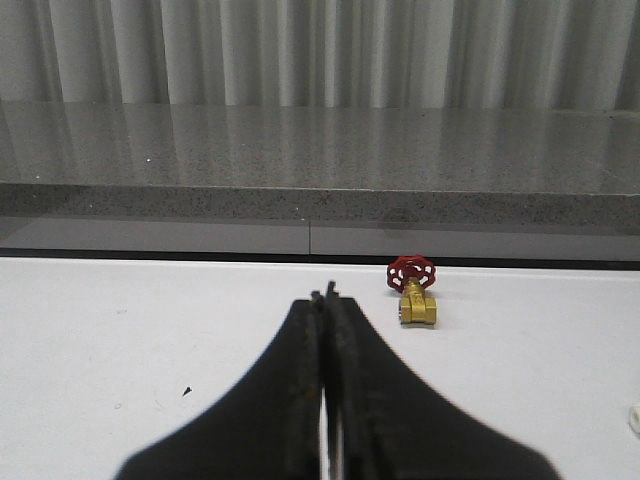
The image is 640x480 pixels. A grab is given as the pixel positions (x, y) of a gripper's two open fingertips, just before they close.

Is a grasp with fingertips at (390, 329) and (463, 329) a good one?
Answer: No

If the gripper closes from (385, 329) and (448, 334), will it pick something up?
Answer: No

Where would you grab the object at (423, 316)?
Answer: [[393, 292], [434, 293]]

